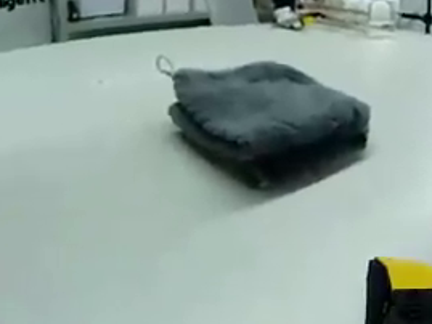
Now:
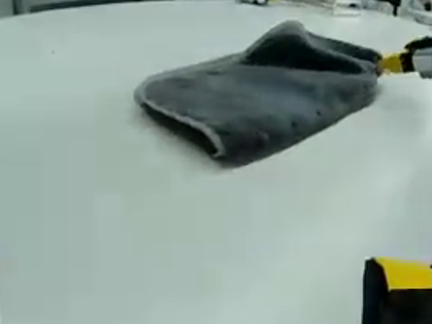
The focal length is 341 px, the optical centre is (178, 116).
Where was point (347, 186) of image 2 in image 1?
[382, 212]
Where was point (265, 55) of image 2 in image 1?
moved
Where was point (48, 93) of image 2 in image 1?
[99, 124]
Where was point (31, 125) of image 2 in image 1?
[85, 156]
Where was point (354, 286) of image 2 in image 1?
hidden
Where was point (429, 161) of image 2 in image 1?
out of view
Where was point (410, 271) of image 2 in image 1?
on the gripper
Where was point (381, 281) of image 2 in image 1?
on the gripper
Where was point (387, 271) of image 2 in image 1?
on the gripper
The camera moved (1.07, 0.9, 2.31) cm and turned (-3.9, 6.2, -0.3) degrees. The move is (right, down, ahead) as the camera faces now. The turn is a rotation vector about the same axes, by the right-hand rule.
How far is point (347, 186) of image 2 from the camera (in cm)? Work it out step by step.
In image 1: (382, 212)
Lens distortion: too large to triangulate
Depth ≈ 24.0 cm
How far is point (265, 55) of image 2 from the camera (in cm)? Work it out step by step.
In image 1: it moved, so can't triangulate
Depth ≈ 42.1 cm
